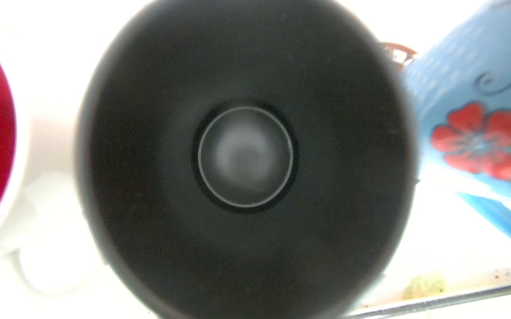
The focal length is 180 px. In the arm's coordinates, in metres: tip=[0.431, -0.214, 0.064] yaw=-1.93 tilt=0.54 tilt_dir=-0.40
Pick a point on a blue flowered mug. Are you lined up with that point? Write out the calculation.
Blue flowered mug: pixel (456, 80)
Spot straight below the gripper: (246, 226)
Gap right in the image ≈ 0.075 m
Gap up in the image ≈ 0.073 m
Image right, in the arm's axes = (cos(yaw), sin(yaw)) = (cos(-1.93), sin(-1.93)) = (-0.352, -0.936)
Image up, in the arm's axes = (-sin(yaw), cos(yaw)) = (0.936, -0.352)
Move = gap right × image right + gap up × image up = 0.075 × (-0.352, -0.936) + 0.073 × (0.936, -0.352) = (0.042, -0.096) m
Goal = tip + move = (0.431, -0.214) + (0.042, -0.096) = (0.473, -0.310) m
Length of the move = √(0.042² + (-0.096)²) = 0.105 m
Lined up (within 0.02 m)? 0.105 ≥ 0.02, so no
